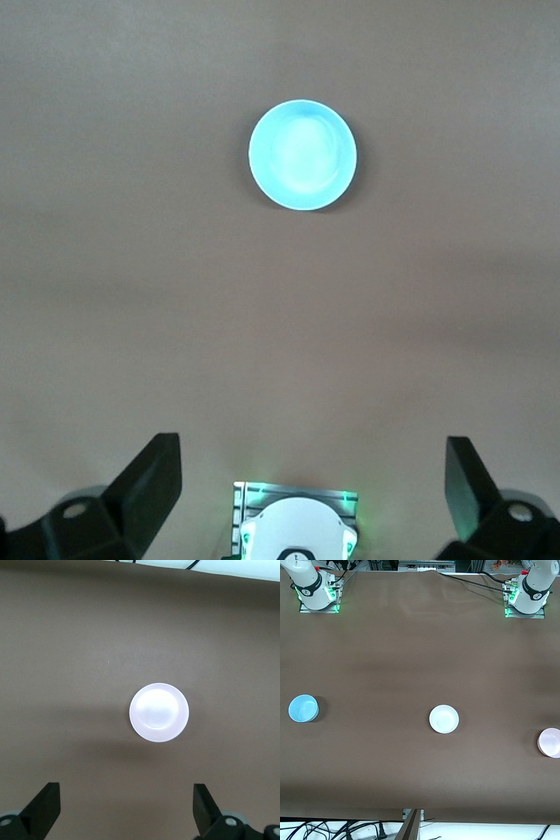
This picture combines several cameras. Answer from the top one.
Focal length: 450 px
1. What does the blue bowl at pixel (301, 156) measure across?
It measures about 12.4 cm.
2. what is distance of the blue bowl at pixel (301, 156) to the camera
Depth: 54.2 cm.
